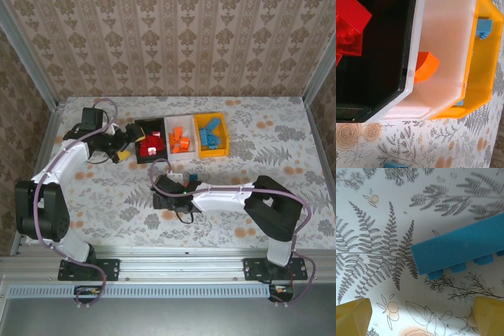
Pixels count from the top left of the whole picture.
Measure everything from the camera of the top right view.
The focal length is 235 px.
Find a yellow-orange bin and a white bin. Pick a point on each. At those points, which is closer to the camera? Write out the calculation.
Yellow-orange bin: at (481, 70), depth ≈ 39.1 cm
White bin: at (445, 46), depth ≈ 31.1 cm
Compare the depths: 31.1 < 39.1
Answer: white bin
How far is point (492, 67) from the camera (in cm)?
38.1
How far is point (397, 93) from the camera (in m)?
0.211
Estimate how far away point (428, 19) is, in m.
0.328
